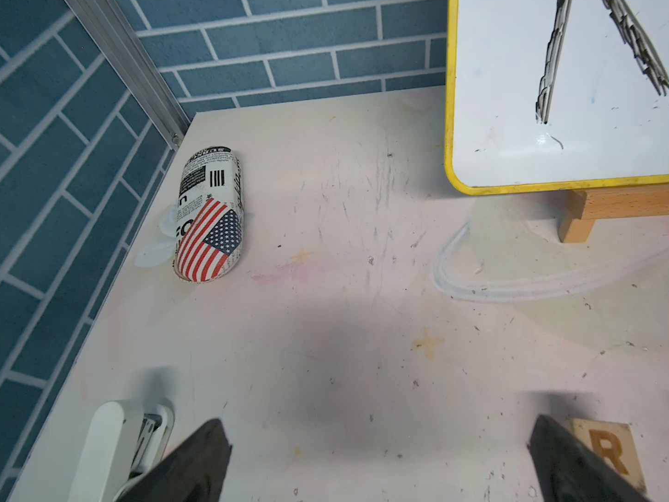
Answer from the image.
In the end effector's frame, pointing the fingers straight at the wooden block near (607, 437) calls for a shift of 0.124 m to the right and 0.074 m down.
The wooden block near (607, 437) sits 0.151 m from the gripper's fingertips.
